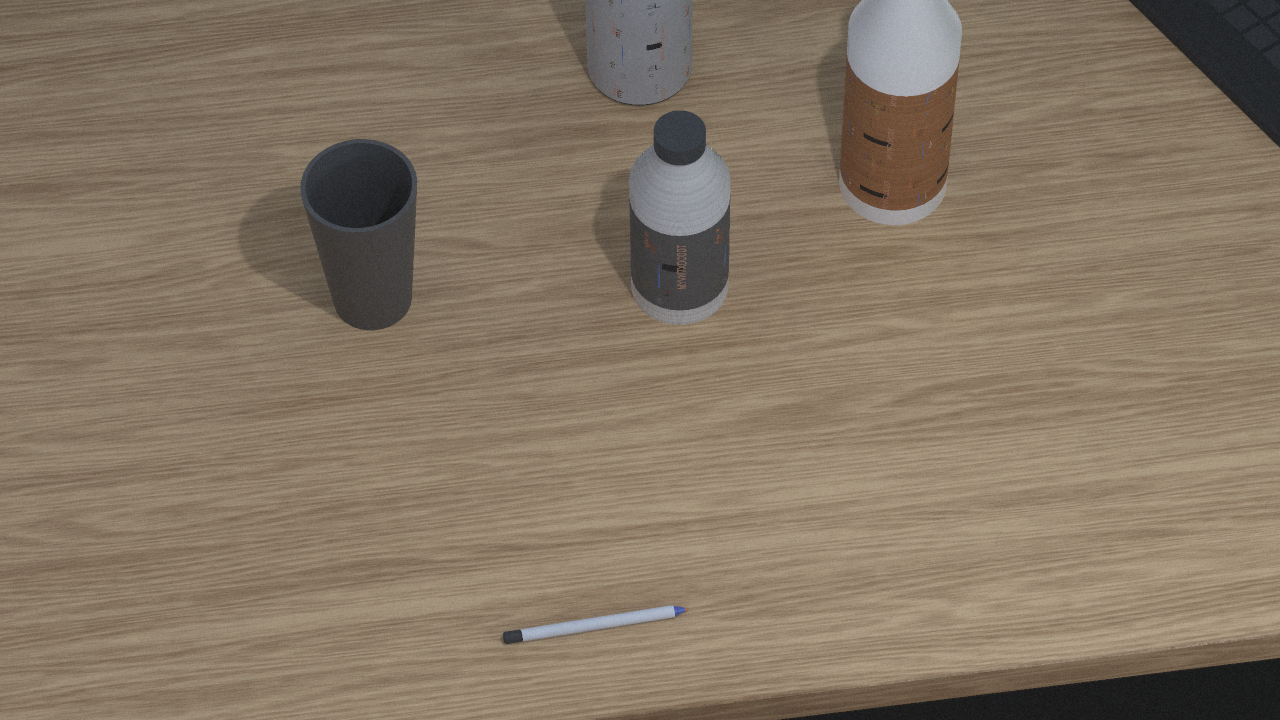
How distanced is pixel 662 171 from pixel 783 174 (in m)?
0.178

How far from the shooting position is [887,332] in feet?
6.998

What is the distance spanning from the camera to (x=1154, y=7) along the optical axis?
2259 mm

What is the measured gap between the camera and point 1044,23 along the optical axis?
7.439 feet

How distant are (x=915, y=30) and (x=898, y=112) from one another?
0.062m

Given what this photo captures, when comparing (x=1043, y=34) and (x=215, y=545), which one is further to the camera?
(x=1043, y=34)

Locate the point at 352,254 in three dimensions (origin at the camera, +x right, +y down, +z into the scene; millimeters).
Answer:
(-167, -61, 2061)

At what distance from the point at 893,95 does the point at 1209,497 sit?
0.297m

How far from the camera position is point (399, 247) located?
207.1cm

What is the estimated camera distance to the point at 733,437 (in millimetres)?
2092

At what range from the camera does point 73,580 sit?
6.695ft

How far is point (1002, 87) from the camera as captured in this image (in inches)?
88.12

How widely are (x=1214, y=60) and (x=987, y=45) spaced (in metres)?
0.143

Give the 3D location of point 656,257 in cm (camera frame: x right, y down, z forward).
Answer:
(1.0, -6.0, 208.7)

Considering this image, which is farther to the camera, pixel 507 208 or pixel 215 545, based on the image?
pixel 507 208

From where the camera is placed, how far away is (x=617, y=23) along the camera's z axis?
216.6 cm

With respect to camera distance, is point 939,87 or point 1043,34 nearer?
point 939,87
